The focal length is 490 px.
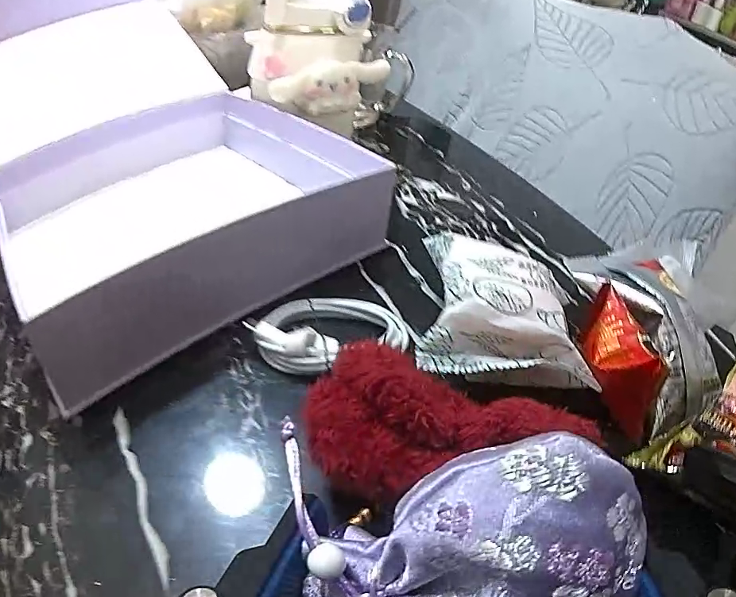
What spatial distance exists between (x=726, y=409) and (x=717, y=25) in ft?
5.650

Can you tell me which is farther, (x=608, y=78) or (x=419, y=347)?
(x=608, y=78)

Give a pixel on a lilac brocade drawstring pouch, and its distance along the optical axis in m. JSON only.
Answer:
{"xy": [507, 535], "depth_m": 0.069}

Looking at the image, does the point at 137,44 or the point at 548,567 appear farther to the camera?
the point at 137,44

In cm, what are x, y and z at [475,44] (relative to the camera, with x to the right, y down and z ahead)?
(13.1, -35.9, 60.2)

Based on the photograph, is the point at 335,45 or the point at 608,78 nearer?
the point at 335,45

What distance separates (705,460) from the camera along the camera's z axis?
16.4cm

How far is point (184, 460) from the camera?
18.9cm

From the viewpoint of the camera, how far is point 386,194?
0.970 feet

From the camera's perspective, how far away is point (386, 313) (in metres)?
0.257

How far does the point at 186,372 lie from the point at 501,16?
1.946ft

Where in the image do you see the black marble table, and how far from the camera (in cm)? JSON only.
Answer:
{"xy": [61, 472], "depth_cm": 17.7}

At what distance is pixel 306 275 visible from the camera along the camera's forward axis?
0.282 meters

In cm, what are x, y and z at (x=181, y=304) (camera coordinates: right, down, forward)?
(-9.1, 0.0, 22.6)

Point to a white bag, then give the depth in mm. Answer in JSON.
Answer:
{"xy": [499, 313], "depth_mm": 210}

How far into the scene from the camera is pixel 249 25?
54.5cm

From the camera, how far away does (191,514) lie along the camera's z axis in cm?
17.1

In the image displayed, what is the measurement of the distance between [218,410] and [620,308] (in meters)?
0.196

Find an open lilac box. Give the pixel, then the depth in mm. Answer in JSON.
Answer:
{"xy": [181, 217], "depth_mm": 330}

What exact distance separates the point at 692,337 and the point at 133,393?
0.283 metres

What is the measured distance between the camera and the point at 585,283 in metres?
0.246

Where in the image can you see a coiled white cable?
(324,325)
